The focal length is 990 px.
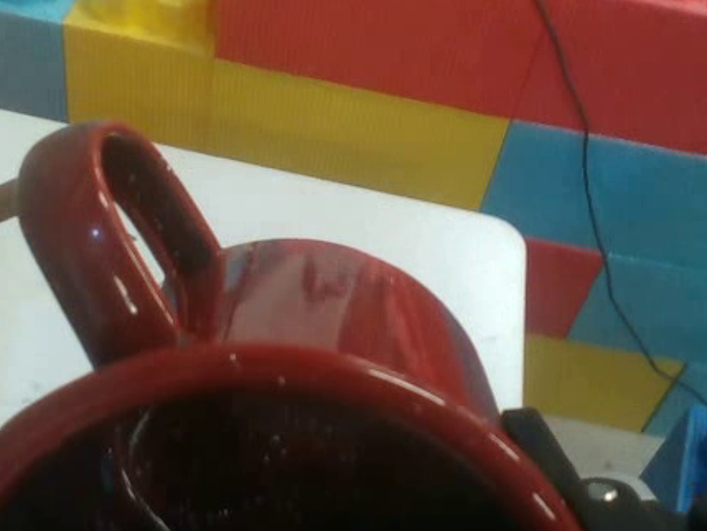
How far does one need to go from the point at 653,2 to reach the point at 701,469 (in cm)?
51.6

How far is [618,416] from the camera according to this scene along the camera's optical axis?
4.482ft

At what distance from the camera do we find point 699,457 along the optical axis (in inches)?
44.23

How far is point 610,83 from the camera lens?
0.97m

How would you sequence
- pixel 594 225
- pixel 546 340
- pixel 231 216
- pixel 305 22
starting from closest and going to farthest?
1. pixel 231 216
2. pixel 305 22
3. pixel 594 225
4. pixel 546 340

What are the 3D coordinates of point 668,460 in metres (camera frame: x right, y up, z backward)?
(0.364, -0.227, -1.165)

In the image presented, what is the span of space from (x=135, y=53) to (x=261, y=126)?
14.4cm

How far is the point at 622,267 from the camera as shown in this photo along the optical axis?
1.16 m

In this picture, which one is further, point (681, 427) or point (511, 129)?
point (681, 427)

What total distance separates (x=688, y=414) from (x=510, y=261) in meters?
0.53

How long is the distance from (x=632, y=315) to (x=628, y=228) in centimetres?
14.9

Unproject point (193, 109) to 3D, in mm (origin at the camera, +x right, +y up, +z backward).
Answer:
(-165, 161, -1034)

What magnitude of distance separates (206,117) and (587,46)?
0.38m

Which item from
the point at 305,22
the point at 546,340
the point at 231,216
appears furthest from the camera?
the point at 546,340

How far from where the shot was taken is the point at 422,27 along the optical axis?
944mm

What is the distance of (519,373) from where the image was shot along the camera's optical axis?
2.133ft

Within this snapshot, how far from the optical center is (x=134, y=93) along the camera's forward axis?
102.6 cm

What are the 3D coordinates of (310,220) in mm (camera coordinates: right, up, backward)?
(-31, 33, -718)

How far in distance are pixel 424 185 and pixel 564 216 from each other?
15.9 cm

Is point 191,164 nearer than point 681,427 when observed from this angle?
Yes

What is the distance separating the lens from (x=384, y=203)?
74.4cm

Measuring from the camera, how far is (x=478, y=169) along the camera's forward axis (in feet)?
3.48

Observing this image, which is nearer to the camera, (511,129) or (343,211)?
(343,211)
